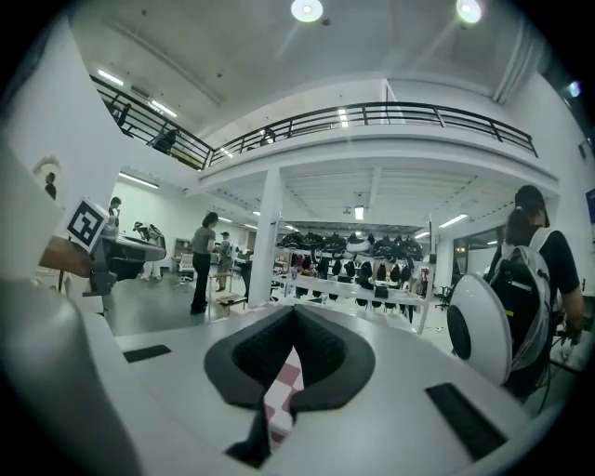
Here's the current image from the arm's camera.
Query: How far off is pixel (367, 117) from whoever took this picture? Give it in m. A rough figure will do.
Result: About 1.70 metres from the camera.
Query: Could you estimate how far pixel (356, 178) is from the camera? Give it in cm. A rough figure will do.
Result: The depth is 245 centimetres.
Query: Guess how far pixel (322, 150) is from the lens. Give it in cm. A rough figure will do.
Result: Its depth is about 175 centimetres.
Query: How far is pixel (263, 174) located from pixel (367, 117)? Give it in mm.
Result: Looks like 1945 millimetres.
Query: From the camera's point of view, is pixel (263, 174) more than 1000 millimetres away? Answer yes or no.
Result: Yes
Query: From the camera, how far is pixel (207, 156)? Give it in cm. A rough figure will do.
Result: Looks like 329 centimetres.
